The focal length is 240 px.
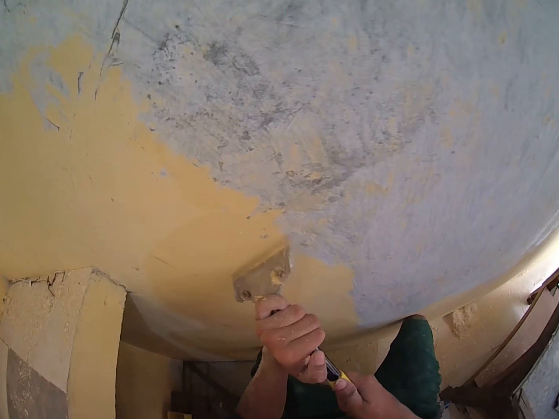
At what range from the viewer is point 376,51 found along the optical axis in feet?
0.353

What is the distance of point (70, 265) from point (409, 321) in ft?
2.941

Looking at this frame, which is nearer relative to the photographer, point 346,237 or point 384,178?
point 384,178

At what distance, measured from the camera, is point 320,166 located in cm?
17.0

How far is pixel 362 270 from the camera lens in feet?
0.998

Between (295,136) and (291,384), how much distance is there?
62.9 cm

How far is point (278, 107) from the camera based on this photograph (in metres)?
0.133

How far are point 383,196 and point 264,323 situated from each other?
0.177m

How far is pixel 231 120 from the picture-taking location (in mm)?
137

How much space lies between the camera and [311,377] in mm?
203

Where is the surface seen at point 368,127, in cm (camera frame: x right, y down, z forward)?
(6.0, -5.5, 14.7)

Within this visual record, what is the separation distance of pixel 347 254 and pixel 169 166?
0.208 metres

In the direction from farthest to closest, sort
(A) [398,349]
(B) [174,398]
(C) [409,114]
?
1. (B) [174,398]
2. (A) [398,349]
3. (C) [409,114]

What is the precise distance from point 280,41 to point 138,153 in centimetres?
11.9

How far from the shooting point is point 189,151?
0.150m

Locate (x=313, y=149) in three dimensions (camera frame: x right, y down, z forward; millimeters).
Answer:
(23, -41, 159)

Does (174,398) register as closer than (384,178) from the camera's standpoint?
No

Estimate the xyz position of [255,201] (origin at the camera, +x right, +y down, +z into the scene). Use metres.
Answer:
(-0.020, -0.006, 0.191)

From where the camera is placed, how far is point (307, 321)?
235 mm

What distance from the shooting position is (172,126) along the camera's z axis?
13.4cm

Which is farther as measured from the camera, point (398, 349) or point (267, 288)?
point (398, 349)

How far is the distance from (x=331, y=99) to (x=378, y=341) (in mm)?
1233

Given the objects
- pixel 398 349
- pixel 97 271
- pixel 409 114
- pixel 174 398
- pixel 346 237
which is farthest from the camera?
pixel 174 398
